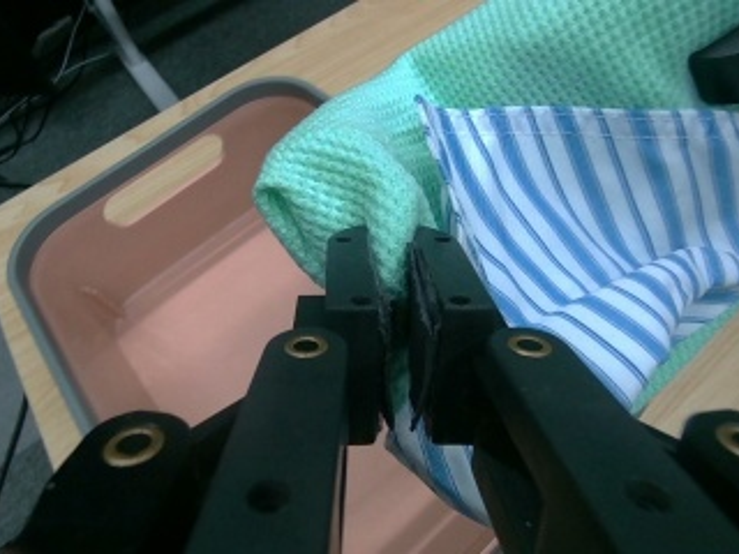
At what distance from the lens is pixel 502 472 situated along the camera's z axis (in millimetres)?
74

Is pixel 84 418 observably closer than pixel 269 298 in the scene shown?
Yes

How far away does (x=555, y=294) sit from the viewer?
0.111 m

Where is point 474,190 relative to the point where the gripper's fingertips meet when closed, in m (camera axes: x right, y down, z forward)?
(0.019, -0.027, 0.008)

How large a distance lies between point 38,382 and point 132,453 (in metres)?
0.314

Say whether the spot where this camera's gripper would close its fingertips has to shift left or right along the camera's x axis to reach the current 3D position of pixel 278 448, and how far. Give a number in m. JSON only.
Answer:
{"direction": "left", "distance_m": 0.017}

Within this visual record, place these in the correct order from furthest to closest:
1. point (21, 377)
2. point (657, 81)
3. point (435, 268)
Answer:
1. point (21, 377)
2. point (657, 81)
3. point (435, 268)

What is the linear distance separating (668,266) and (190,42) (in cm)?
183.1

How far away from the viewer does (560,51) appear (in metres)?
0.114

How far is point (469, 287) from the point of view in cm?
8.5

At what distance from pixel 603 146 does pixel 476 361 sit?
7.6cm

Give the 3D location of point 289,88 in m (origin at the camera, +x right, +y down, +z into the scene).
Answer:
(-0.048, -0.112, 0.296)

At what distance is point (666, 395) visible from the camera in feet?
0.872

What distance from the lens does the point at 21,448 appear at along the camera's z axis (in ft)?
3.301

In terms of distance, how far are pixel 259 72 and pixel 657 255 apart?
40.8cm

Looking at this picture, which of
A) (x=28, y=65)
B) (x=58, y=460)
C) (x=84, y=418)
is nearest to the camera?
(x=84, y=418)

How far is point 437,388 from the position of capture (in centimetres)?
8.2

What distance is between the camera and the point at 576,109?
123 mm

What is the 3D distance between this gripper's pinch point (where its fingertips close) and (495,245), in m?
0.027

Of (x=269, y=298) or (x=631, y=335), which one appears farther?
(x=269, y=298)

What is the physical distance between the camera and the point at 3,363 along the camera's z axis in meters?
1.115

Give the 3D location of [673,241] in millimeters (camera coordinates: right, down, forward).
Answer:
(73, -9, 123)

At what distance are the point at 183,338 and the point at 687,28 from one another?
0.942ft

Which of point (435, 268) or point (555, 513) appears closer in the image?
point (555, 513)

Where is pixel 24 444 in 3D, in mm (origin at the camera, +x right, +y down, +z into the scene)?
(-721, 350, 1009)

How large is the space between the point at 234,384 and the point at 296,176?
0.692ft

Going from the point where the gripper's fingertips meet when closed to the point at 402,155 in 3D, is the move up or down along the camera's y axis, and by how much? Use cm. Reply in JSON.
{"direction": "up", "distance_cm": 3.5}
